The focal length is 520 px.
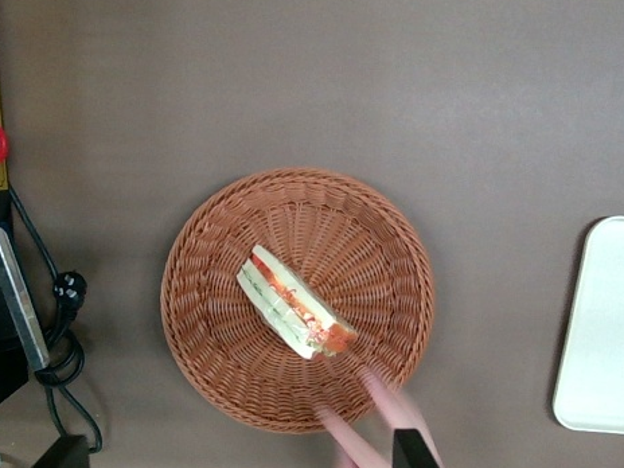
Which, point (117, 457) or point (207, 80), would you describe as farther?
point (117, 457)

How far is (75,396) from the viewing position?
627 millimetres

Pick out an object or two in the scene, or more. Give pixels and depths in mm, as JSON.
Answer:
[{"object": "round reddish-brown basket", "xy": [211, 369], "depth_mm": 581}, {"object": "sandwich", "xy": [295, 304], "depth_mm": 508}]

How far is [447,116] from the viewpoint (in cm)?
58.5

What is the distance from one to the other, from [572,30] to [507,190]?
7.10 inches

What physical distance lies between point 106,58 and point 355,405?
0.469 metres

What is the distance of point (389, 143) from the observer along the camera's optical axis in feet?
1.929

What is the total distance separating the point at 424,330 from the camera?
0.565 meters

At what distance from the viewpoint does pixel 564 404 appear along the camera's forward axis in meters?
0.630

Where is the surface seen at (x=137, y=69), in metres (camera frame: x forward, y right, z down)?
(0.576, -0.189, -0.178)

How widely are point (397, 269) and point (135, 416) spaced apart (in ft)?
1.209

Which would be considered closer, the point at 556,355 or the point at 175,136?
the point at 175,136

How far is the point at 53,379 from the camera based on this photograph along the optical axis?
59.6 centimetres

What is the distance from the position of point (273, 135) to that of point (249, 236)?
115 mm

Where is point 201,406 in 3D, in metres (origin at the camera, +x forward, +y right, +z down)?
(0.630, -0.137, 0.213)

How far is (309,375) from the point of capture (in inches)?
23.97

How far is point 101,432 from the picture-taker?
2.081 ft

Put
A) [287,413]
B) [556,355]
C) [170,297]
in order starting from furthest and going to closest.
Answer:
1. [556,355]
2. [287,413]
3. [170,297]
